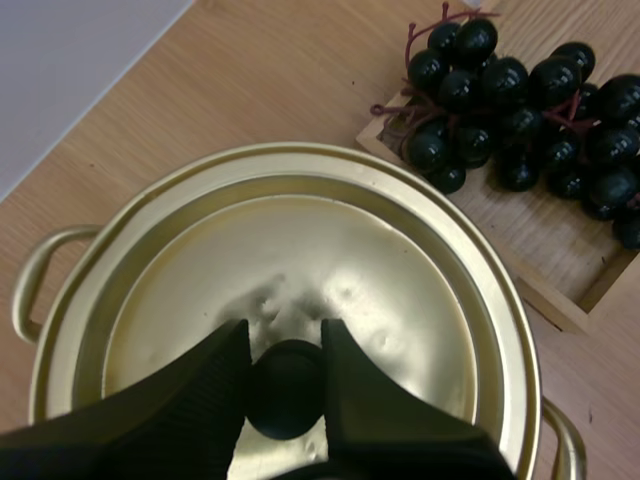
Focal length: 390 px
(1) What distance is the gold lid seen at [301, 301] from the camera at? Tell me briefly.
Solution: Estimated at 5.8 in.
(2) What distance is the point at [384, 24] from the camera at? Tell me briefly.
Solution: Estimated at 9.8 in.
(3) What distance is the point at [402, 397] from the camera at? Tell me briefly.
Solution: Estimated at 2.8 in.
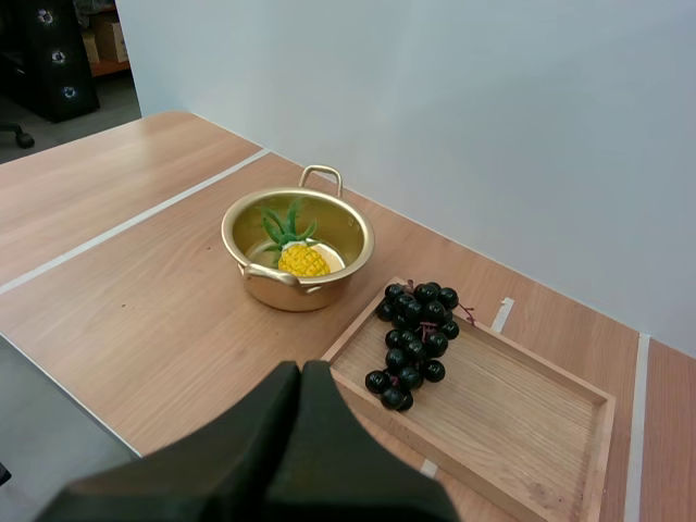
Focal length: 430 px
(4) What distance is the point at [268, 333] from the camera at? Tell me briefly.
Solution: Estimated at 17.5 in.
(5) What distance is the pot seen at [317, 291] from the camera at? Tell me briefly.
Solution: Estimated at 17.1 in.
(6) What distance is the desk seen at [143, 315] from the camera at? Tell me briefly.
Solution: Estimated at 17.1 in.
